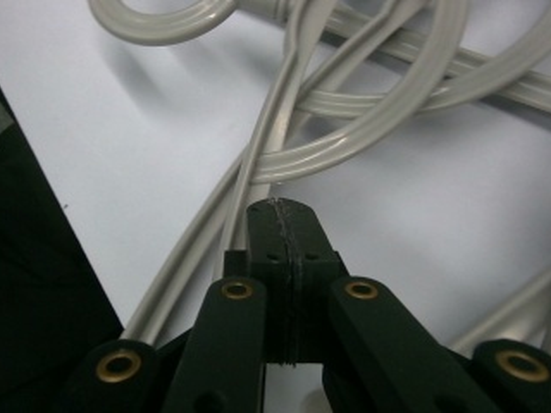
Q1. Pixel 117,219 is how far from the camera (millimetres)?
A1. The depth is 136 millimetres.

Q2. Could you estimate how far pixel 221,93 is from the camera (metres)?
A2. Depth: 0.15 metres.

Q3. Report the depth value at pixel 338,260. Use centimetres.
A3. Looks like 8 centimetres.

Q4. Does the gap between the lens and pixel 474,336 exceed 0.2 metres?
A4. no

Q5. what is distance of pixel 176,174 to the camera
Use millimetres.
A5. Around 139 millimetres.

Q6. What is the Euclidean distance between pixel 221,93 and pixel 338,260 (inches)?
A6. It's about 4 inches.

